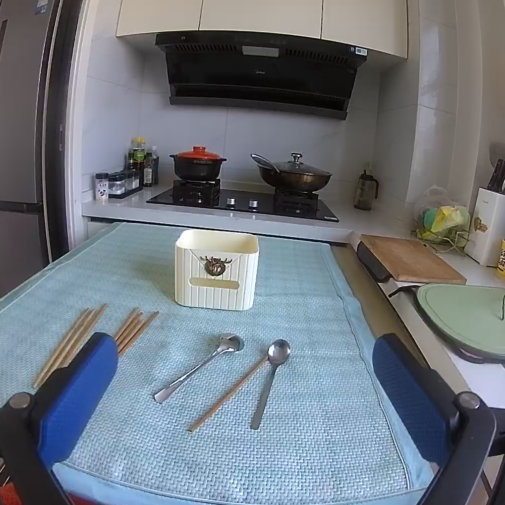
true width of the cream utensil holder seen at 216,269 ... 15.6 centimeters.
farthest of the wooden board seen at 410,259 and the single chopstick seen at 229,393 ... The wooden board.
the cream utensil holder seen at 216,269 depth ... 58.4 centimeters.
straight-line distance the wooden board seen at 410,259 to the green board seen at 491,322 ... 31.5 centimeters.
